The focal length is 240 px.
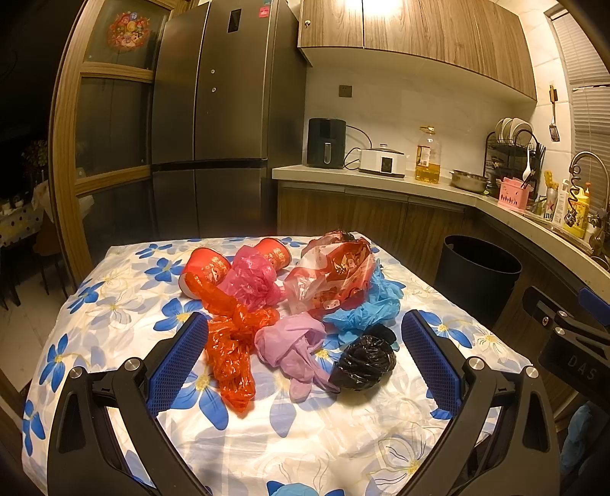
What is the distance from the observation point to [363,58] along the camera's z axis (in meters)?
1.022

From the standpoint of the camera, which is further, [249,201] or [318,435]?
[249,201]

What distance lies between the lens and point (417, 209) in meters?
0.974

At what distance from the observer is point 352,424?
0.187 m

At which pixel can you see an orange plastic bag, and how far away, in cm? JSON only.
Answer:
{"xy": [229, 343], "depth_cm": 22.3}

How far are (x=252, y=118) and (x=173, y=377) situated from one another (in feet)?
3.297

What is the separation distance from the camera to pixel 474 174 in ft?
3.509

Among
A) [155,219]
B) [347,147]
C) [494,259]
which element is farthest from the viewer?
[347,147]

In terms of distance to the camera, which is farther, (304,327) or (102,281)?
(102,281)

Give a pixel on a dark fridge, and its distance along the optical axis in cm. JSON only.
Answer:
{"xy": [214, 115], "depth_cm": 88.3}

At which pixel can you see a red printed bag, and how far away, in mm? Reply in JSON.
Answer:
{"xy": [339, 275], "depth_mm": 324}

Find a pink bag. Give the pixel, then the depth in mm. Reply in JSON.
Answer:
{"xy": [254, 282], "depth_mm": 323}

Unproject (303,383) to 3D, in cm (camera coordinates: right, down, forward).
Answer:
(0.0, 14.6, 22.9)

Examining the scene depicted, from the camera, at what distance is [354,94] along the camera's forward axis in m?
1.294

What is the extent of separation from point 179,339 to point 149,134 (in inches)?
57.80

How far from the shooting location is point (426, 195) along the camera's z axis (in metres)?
0.926

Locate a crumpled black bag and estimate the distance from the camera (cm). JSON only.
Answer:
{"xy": [366, 363], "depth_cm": 22.2}

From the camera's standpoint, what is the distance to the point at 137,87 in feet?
2.825

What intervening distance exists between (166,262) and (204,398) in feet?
1.163

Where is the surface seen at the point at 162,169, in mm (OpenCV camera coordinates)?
(-764, -438, 1067)

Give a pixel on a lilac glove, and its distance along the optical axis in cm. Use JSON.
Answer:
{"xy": [294, 347], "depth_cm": 24.9}

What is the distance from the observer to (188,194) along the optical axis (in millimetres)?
1067

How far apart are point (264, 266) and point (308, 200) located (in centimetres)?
78.4
